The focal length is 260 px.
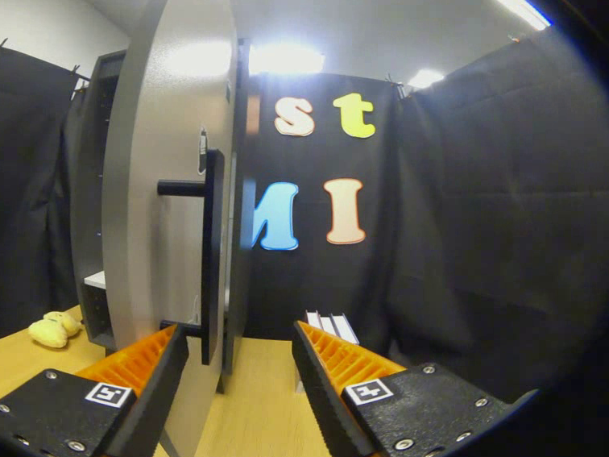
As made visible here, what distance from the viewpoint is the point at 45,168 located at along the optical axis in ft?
2.122

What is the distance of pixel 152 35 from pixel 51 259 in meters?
1.242

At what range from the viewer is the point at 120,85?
0.271 feet

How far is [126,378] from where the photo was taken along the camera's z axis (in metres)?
0.071

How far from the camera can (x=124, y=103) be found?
0.085 metres

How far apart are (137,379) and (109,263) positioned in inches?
2.54

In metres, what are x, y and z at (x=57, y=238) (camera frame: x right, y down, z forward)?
(-1.030, 0.085, 0.729)

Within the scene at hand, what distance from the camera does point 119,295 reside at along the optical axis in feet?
0.319

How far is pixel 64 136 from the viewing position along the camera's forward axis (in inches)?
27.04

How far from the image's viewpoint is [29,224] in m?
0.603

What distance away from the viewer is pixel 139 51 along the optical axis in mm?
81

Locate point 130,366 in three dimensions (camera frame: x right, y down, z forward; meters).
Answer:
(-0.070, 0.074, 0.080)

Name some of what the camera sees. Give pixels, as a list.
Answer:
- tabletop [251,414]
- grey cabinet door [168,146]

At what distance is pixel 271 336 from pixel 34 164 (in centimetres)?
126.1
